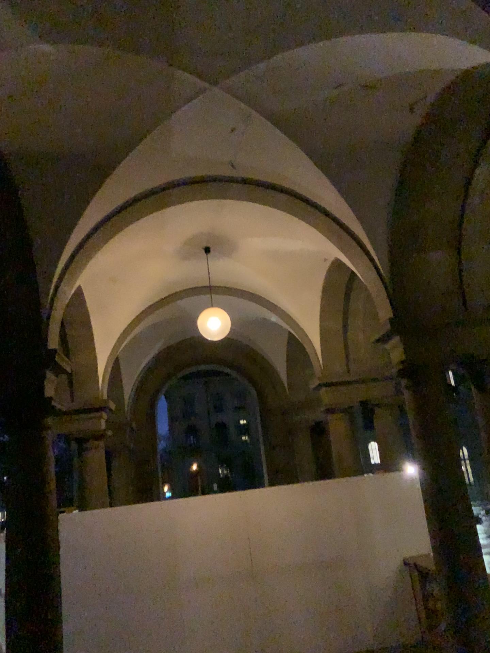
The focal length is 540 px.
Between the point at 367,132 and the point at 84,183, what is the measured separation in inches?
96.0

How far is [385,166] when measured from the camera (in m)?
4.85

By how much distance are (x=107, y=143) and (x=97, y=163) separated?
25cm

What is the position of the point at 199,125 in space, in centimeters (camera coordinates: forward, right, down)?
(452, -37, -162)

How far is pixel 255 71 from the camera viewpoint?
397 cm

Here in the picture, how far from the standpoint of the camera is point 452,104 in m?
4.11

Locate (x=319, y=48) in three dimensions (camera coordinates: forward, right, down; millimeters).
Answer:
(3707, 512, -1849)

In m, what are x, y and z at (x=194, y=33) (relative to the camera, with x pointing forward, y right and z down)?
(3.56, -0.33, -1.88)

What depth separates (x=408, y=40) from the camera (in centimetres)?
346

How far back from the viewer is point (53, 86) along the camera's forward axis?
3.64 metres

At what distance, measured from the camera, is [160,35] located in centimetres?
348

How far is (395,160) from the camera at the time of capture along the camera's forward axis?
4.76 metres

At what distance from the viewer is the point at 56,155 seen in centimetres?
428

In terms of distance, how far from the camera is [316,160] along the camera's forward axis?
499 cm
